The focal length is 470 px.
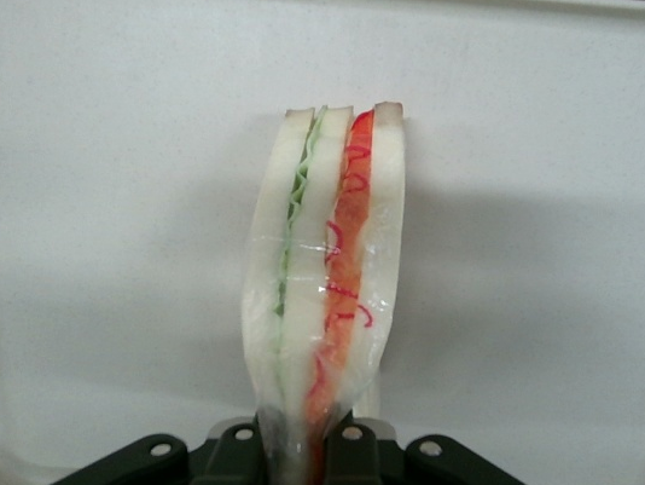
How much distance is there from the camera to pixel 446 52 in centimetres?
19.4

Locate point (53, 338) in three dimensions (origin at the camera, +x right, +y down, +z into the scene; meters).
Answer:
(-0.133, 0.047, 0.238)

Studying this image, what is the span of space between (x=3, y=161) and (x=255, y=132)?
11.3cm

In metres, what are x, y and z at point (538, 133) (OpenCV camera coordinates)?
(0.095, -0.048, 0.201)

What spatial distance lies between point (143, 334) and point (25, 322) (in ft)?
0.186

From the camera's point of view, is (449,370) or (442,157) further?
(449,370)

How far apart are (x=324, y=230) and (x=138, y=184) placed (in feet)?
0.372

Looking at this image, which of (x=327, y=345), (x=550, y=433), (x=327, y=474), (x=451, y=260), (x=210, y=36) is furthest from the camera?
(x=550, y=433)

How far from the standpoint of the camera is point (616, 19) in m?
0.188

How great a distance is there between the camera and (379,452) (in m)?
0.115

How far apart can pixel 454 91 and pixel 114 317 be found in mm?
191

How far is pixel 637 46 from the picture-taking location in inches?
7.47

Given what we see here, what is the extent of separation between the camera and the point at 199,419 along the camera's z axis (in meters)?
0.248

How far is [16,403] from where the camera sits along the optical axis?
0.815ft

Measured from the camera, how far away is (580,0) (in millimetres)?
185

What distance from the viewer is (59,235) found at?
223mm

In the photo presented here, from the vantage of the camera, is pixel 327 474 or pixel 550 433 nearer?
pixel 327 474

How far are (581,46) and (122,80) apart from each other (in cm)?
19.4

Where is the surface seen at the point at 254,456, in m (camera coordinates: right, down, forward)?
(-0.016, 0.050, 0.109)

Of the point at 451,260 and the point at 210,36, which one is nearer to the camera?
the point at 210,36

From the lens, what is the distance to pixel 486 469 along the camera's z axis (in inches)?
3.92

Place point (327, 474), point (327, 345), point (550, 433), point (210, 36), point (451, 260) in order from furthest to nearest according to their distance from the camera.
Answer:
point (550, 433)
point (451, 260)
point (210, 36)
point (327, 345)
point (327, 474)

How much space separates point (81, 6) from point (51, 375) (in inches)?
6.88
